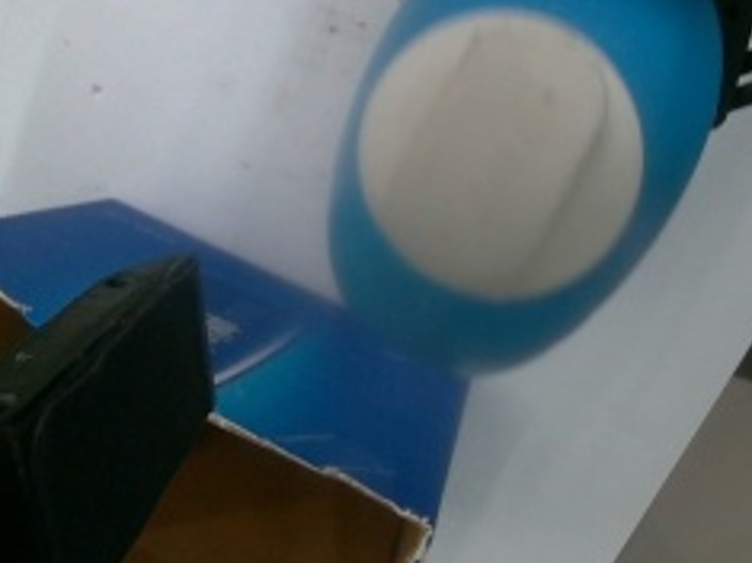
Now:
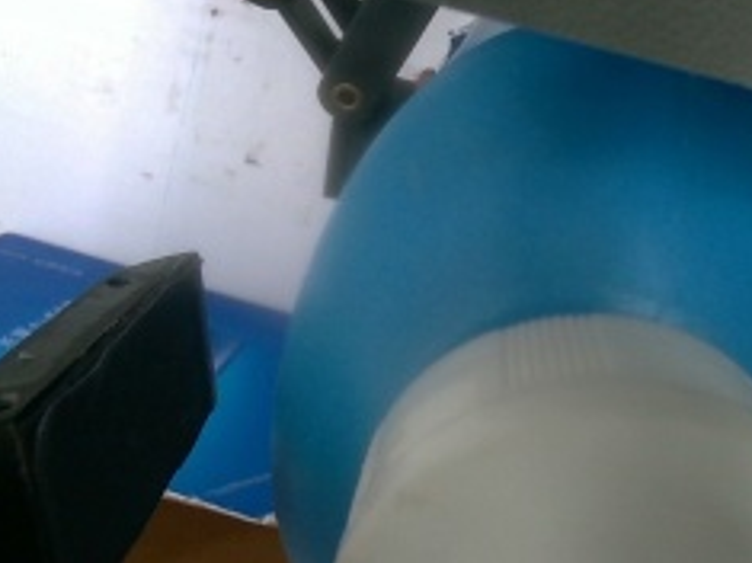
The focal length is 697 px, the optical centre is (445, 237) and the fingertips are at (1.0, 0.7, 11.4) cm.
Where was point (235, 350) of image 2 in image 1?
[293, 337]
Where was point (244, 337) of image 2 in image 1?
[306, 324]
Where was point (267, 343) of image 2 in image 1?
[324, 330]
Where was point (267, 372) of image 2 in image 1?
[325, 356]
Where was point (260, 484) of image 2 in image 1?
[326, 442]
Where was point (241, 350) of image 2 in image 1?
[299, 337]
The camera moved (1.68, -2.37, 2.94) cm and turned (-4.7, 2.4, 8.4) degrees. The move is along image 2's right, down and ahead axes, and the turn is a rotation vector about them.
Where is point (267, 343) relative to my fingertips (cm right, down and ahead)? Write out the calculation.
Same point in image 1: (324, 330)
Lens distortion: small
Corrected for the turn = (324, 330) rotated by (4.7, -2.4, -8.4) degrees = (306, 292)
Shift in y = 292 - 343 = -51 px
Pixels from centre = 292 - 237 = 55 px
Depth = (focal length · move down - pixels from centre · move ahead) / shift = (697 · (-2.37) - 55 · 2.94) / (-51) = (-1651.89 - 161.7) / (-51) = -1813.59 / (-51) = 35.6 cm
Right of the camera = (x - centre x) · depth / focal length = (267 - 445) · 35.6 / 697 = -9.1 cm
Down from the camera = (y - centre y) · depth / focal length = (343 - 237) · 35.6 / 697 = 5.4 cm
From the fingertips = (right, down, depth) - fingertips = (-9.1, 5.4, 35.6) - (1.0, 0.7, 11.4) = (-10.1, 4.7, 24.2) cm
Is that point where the fingertips would close? no
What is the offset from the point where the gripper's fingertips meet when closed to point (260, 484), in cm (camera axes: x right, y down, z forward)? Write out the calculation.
Same point in image 1: (326, 442)
Lens distortion: small
Corrected for the turn = (326, 442) rotated by (4.7, -2.4, -8.4) degrees = (325, 400)
Shift in y = 400 - 484 = -84 px
Pixels from centre = 400 - 237 = 163 px
Depth = (focal length · move down - pixels from centre · move ahead) / shift = (697 · (-2.37) - 163 · 2.94) / (-84) = (-1651.89 - 479.22) / (-84) = -2131.11 / (-84) = 25.4 cm
Right of the camera = (x - centre x) · depth / focal length = (260 - 445) · 25.4 / 697 = -6.7 cm
Down from the camera = (y - centre y) · depth / focal length = (484 - 237) · 25.4 / 697 = 9.0 cm
From the fingertips = (right, down, depth) - fingertips = (-6.7, 9.0, 25.4) - (1.0, 0.7, 11.4) = (-7.7, 8.3, 14.0) cm
Is that point where the fingertips would close? no
